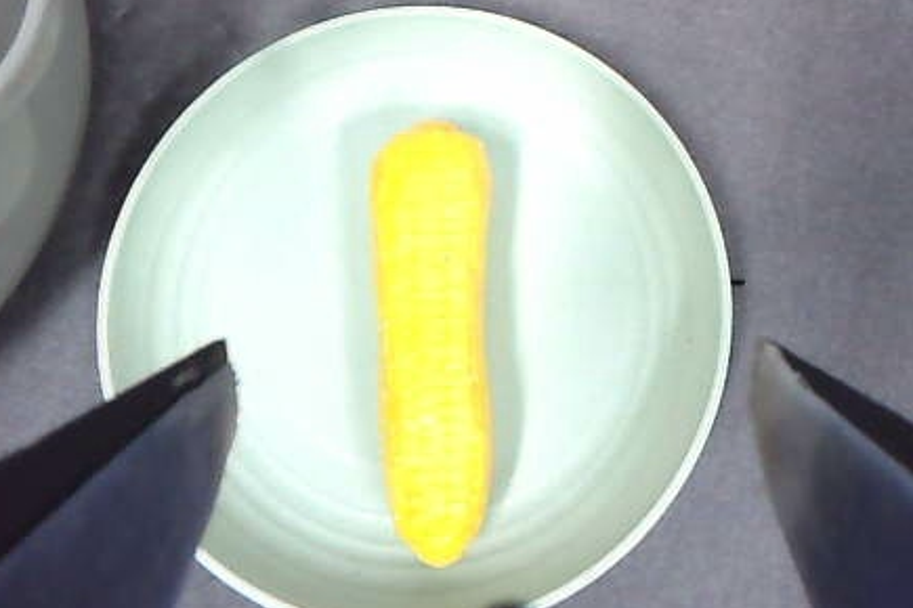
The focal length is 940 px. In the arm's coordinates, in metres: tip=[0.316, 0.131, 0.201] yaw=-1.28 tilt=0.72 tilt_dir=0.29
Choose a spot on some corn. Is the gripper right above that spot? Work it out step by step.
Corn: pixel (433, 338)
Going straight down, the gripper lands at: (485, 449)
Error right in the image ≈ -0.016 m
Error up in the image ≈ 0.032 m
Image right, in the arm's axes = (cos(yaw), sin(yaw)) = (cos(-1.28), sin(-1.28)) = (0.287, -0.958)
Image up, in the arm's axes = (-sin(yaw), cos(yaw)) = (0.958, 0.287)
Move = error right * image right + error up * image up = -0.016 * (0.287, -0.958) + 0.032 * (0.958, 0.287) = (0.026, 0.025) m
Goal = tip + move = (0.316, 0.131) + (0.026, 0.025) = (0.342, 0.156) m
Length of the move = sqrt(0.026^2 + 0.025^2) = 0.036 m
Lined up (within 0.02 m)? 0.036 >= 0.02, so no
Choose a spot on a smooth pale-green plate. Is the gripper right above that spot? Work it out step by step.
Smooth pale-green plate: pixel (626, 208)
Going straight down, the gripper lands at: (485, 449)
Error right in the image ≈ 0.048 m
Error up in the image ≈ 0.083 m
Image right, in the arm's axes = (cos(yaw), sin(yaw)) = (cos(-1.28), sin(-1.28)) = (0.287, -0.958)
Image up, in the arm's axes = (-sin(yaw), cos(yaw)) = (0.958, 0.287)
Move = error right * image right + error up * image up = 0.048 * (0.287, -0.958) + 0.083 * (0.958, 0.287) = (0.093, -0.022) m
Goal = tip + move = (0.316, 0.131) + (0.093, -0.022) = (0.409, 0.109) m
Length of the move = sqrt(0.093^2 + (-0.022)^2) = 0.096 m
Lined up (within 0.02 m)? 0.096 >= 0.02, so no
